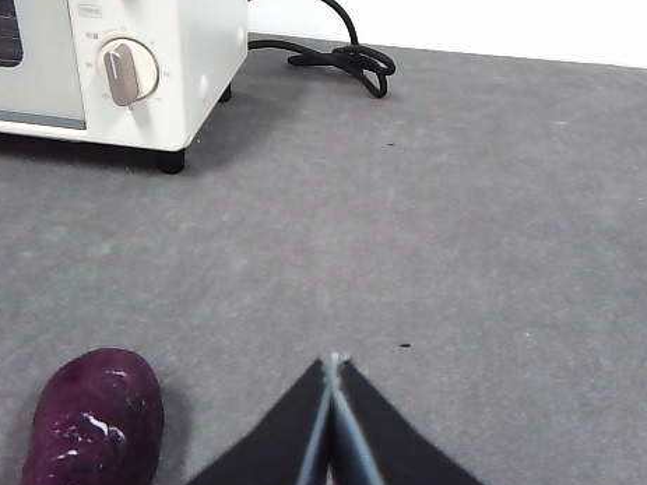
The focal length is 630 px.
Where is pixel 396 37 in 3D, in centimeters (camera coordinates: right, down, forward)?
(8.7, -24.6, 75.7)

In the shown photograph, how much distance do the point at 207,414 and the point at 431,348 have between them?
0.377ft

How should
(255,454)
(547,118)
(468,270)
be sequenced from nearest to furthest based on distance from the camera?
(255,454) < (468,270) < (547,118)

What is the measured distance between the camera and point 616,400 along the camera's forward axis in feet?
0.967

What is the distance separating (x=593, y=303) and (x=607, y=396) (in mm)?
74

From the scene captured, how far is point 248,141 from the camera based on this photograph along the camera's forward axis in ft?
1.638

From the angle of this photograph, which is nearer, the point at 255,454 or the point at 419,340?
the point at 255,454

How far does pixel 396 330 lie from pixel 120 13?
0.774 ft

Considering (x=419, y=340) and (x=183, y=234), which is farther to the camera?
(x=183, y=234)

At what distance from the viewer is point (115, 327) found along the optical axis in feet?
1.014

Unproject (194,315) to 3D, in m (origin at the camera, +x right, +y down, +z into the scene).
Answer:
(-0.065, 0.037, 0.322)

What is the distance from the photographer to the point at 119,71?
0.373 meters

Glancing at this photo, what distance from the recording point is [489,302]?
35.1cm

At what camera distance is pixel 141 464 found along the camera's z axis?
0.703 feet

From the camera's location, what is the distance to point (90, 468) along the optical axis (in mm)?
197

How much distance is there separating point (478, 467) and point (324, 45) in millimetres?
580

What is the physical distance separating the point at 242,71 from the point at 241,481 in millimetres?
596

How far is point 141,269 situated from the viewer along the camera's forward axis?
0.350 m

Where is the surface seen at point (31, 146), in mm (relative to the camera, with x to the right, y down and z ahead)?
(-208, -69, 457)

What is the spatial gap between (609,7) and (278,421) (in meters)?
0.767

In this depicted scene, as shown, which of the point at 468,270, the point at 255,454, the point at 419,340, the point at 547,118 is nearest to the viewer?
the point at 255,454

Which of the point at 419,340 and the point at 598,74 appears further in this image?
the point at 598,74

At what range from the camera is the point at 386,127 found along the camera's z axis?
1.801 feet
